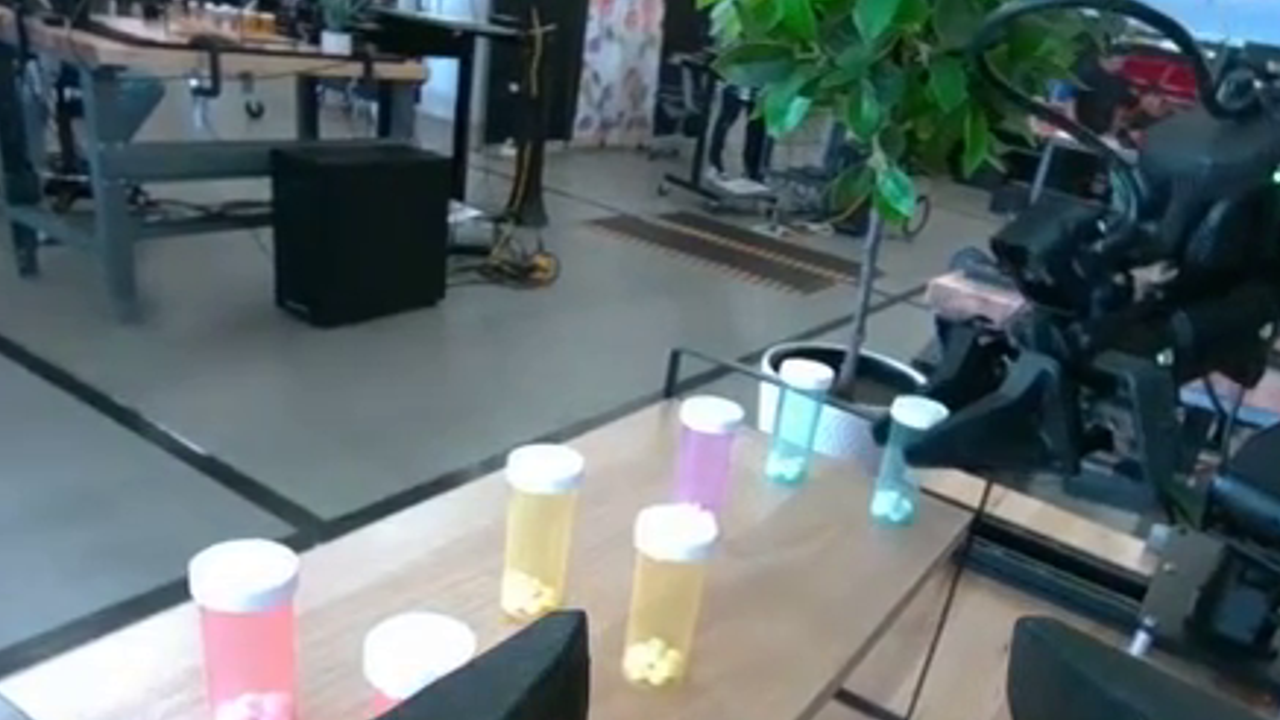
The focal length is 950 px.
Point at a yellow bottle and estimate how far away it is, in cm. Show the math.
Location: (678, 531)
Edge pixels: (661, 684), (679, 504)
Size in pixels = √((679 − 661)² + (684 − 504)²) = 181 px
Real size ≈ 6.5 cm
Distance from the camera = focal length × real size / size in pixels = 950 × 6.5 / 181 = 34.1 cm
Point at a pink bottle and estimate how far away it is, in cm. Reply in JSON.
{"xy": [241, 575], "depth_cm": 24.7}
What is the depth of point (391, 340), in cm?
328.4
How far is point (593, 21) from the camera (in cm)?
558.7
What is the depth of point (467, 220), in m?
4.199
